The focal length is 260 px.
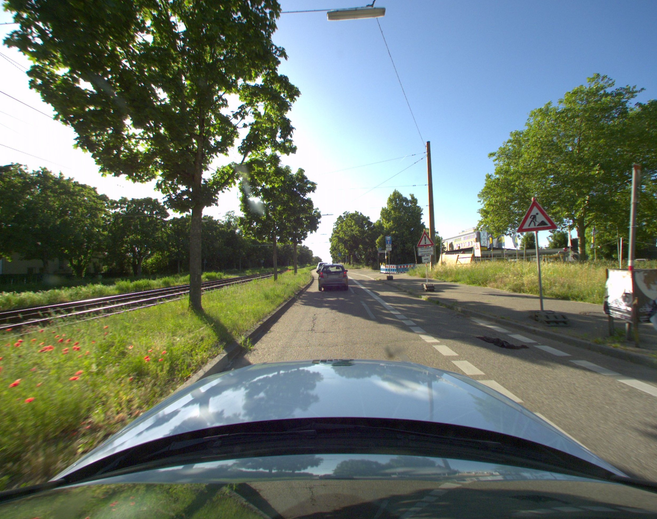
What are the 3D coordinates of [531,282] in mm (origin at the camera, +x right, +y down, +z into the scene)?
(7833, 883, 9893)

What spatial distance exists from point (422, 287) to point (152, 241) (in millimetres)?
41772

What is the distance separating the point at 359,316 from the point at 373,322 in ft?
2.81

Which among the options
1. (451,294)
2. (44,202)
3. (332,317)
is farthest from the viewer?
(44,202)

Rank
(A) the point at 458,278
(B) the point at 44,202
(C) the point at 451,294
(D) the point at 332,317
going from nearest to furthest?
1. (D) the point at 332,317
2. (C) the point at 451,294
3. (A) the point at 458,278
4. (B) the point at 44,202

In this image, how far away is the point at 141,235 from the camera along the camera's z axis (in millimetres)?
34822

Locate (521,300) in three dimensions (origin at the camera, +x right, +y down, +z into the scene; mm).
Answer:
(6540, 1366, 8692)

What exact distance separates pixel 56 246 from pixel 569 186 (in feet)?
165

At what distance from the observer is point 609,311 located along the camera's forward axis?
4.65 metres

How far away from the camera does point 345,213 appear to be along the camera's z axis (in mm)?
60538

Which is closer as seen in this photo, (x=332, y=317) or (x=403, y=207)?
(x=332, y=317)

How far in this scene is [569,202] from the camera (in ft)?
65.0

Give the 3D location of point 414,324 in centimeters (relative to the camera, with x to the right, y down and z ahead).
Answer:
(213, 159, 634)

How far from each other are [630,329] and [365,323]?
17.1 ft

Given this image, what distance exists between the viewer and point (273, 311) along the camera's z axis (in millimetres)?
7515

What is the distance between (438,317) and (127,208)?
44.1m

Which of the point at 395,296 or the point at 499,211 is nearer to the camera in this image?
the point at 395,296

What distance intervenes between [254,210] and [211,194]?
839 cm

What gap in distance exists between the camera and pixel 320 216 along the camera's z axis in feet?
96.5

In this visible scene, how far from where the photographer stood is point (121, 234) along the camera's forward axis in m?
34.3

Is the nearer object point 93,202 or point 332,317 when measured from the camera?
point 332,317

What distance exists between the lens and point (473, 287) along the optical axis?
487 inches

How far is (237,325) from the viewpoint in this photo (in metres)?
5.38
